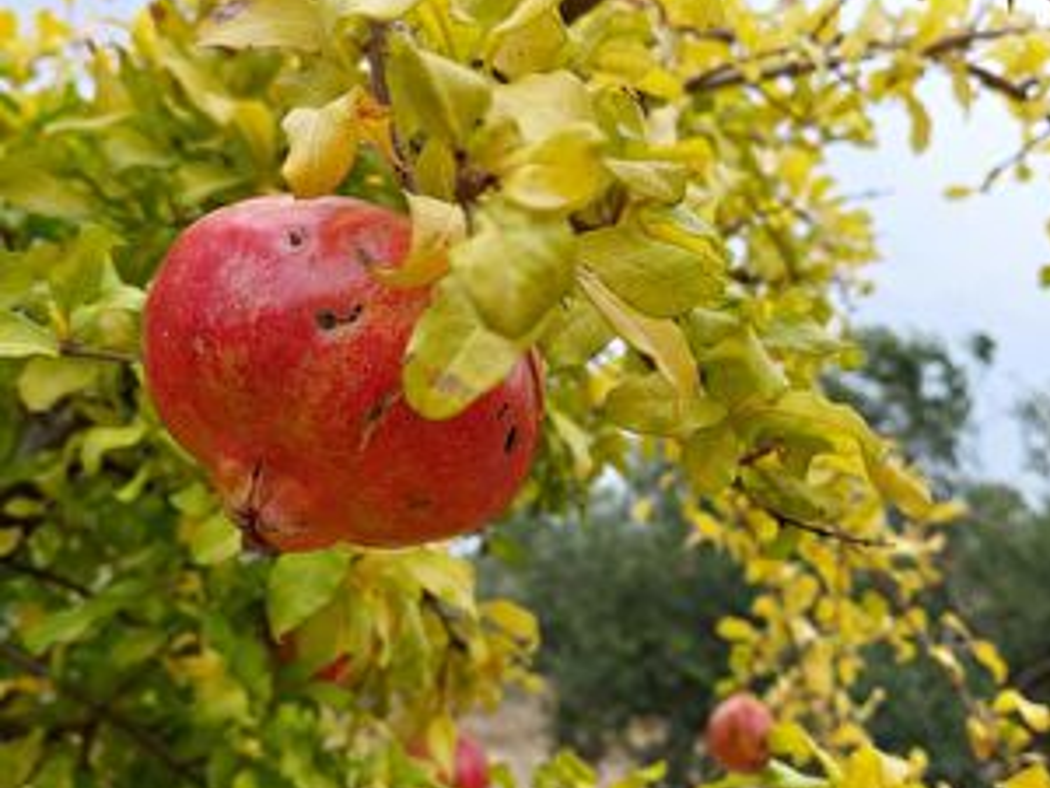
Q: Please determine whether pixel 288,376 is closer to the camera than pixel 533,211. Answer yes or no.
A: no
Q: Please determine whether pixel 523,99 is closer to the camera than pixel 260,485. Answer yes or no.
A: yes
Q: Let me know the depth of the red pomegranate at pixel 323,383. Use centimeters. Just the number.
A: 48.6
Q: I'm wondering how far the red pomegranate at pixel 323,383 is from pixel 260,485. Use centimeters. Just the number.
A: 4.4
